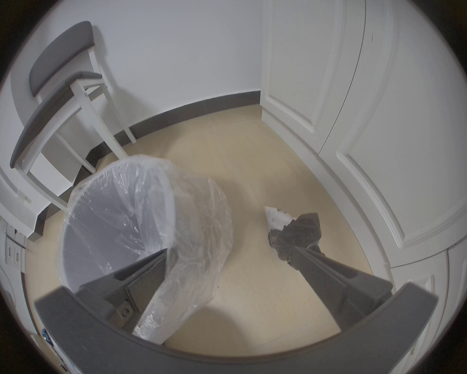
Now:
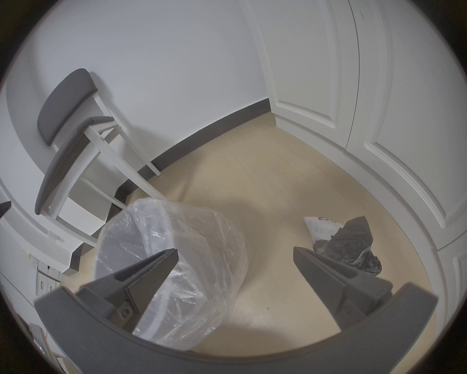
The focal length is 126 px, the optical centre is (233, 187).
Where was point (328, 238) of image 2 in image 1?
[281, 228]
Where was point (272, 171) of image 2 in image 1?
[246, 159]
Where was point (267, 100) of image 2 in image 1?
[258, 92]
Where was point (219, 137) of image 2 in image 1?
[202, 117]
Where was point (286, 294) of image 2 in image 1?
[237, 275]
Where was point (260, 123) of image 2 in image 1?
[247, 113]
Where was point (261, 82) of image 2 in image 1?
[258, 74]
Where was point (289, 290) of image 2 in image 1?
[240, 272]
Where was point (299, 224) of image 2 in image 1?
[260, 213]
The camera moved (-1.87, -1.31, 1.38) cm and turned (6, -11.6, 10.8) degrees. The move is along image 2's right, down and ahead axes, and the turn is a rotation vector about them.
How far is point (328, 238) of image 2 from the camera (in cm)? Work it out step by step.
In image 1: (281, 228)
Lens distortion: too large to triangulate
Depth by eye ≈ 20.3 cm
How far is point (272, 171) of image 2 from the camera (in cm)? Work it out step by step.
In image 1: (246, 159)
Lens distortion: small
With the camera's turn undone = (246, 159) rotated by (-6, 11.6, -10.8) degrees = (268, 167)
Parallax in x = 268 − 272 = -4 px, too small to triangulate
Depth by eye ≈ 45.1 cm
